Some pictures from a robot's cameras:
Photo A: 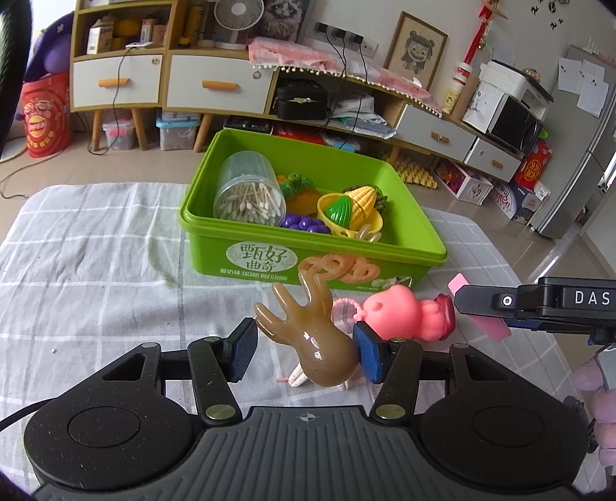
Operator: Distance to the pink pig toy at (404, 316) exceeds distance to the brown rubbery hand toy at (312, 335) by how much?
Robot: 0.084 m
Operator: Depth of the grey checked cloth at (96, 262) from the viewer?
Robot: 0.218 m
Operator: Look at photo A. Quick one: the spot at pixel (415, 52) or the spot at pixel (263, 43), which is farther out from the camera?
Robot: The spot at pixel (415, 52)
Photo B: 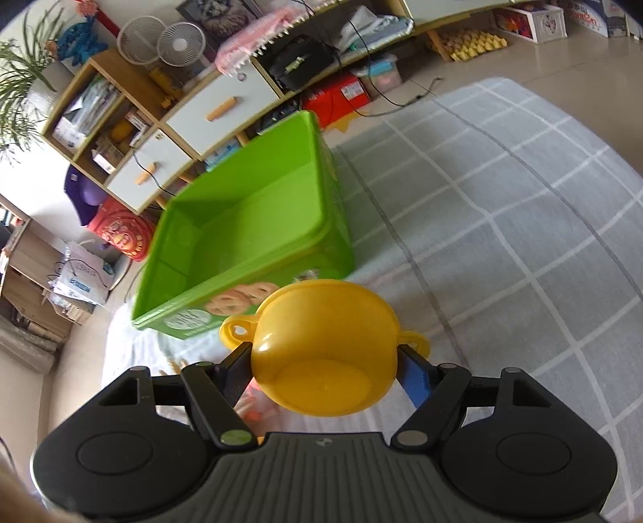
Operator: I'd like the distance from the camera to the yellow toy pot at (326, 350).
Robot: 0.110 m
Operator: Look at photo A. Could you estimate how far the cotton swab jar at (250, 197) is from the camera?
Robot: 0.256 m
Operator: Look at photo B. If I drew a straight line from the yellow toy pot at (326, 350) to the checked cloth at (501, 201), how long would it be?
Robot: 0.192 m
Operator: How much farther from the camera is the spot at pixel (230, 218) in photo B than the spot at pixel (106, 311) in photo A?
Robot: 0.197 m
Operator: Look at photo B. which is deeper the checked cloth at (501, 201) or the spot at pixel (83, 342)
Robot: The spot at pixel (83, 342)
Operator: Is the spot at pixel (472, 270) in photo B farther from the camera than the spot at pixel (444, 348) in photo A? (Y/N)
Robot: N
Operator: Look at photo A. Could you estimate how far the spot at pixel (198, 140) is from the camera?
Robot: 0.981 m
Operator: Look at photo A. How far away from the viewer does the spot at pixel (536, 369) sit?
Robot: 0.270 m
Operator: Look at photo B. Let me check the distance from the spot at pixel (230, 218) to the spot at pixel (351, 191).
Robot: 0.182 m
